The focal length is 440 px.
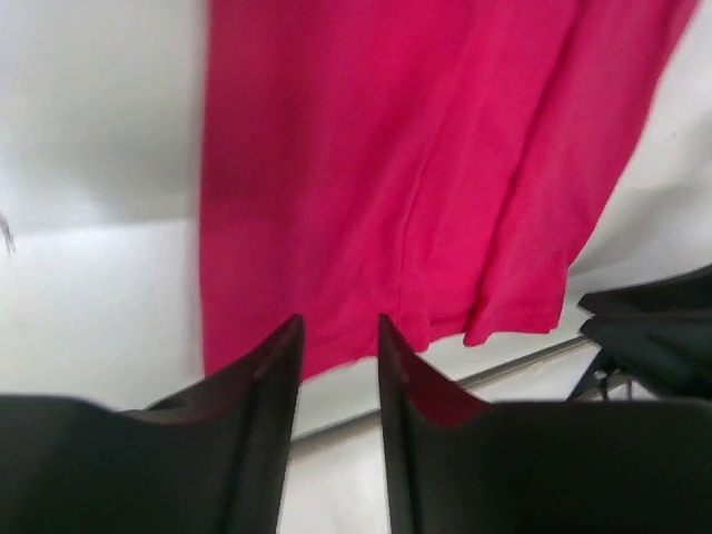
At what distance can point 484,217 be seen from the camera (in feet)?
0.792

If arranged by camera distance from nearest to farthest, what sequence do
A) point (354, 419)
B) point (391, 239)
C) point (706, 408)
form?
point (706, 408) < point (391, 239) < point (354, 419)

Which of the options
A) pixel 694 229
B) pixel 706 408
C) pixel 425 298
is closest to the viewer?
pixel 706 408

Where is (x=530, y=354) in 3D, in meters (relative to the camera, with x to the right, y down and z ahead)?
(0.152, 0.073, 0.381)

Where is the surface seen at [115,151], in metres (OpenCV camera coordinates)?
(-0.077, -0.038, 0.138)

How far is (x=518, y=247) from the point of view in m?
0.261

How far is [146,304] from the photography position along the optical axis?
17.5 centimetres

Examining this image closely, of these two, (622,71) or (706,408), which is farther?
(622,71)

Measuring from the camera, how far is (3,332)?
0.154 metres

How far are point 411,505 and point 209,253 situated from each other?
0.439ft

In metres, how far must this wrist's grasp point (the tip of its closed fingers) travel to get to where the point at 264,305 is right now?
0.060

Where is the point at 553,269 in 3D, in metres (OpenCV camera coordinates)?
(0.136, -0.001, 0.299)

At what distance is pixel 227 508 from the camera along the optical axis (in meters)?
0.067

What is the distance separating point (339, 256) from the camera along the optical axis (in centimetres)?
20.2

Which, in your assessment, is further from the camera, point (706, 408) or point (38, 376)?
point (38, 376)

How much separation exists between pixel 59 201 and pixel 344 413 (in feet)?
0.691

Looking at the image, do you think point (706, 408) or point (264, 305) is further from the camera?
point (264, 305)

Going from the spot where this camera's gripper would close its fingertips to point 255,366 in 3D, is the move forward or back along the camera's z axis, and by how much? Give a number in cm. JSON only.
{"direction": "back", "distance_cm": 5.3}

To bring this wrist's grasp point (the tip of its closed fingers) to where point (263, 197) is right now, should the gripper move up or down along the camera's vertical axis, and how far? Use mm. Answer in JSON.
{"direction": "up", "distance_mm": 45}

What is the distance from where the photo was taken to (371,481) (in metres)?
0.354

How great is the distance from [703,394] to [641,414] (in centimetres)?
30.5

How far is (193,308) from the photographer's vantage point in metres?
0.187

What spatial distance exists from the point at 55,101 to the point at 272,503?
0.404 ft

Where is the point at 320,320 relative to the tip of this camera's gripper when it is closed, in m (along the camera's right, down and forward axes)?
(-0.012, 0.008, 0.071)

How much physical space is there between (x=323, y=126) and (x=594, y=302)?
0.254 m

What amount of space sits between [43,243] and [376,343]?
16.2 cm

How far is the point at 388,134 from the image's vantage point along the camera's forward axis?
178 mm
